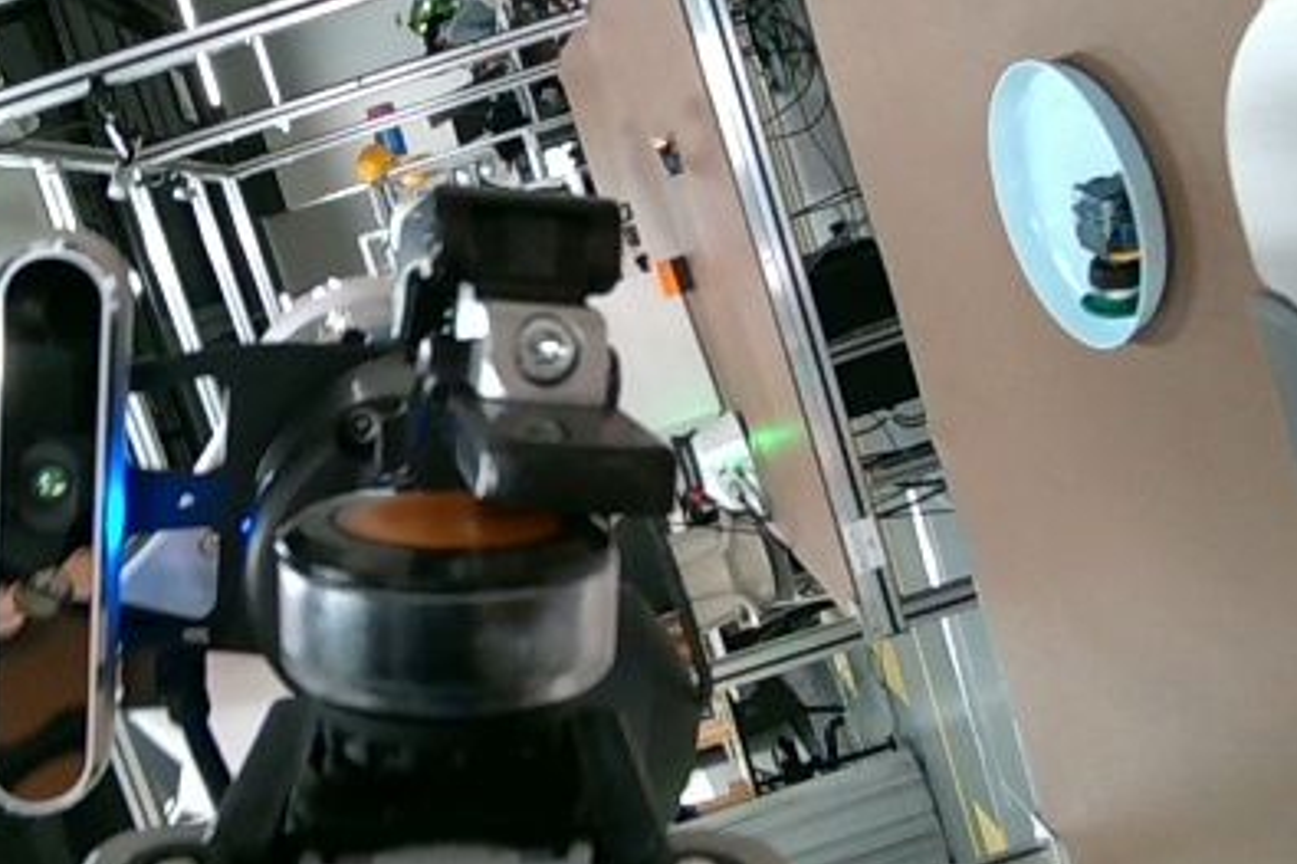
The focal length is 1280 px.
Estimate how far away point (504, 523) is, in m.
0.14
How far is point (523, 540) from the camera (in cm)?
13.8
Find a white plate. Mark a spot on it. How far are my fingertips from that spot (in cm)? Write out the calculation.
Where the fingertips would meet: at (460, 780), depth ≈ 16.4 cm
White plate: at (1055, 129), depth ≈ 77.0 cm
Forward = object depth - fingertip depth = 77.0 - 16.4 = 60.6 cm
Right of the fingertips ≈ 32.2 cm
Down from the fingertips ≈ -17.4 cm
Total distance = √(forward² + right² + down²) = √(60.6² + 32.2² + (-17.4)²) = 70.8 cm
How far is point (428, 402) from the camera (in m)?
0.15
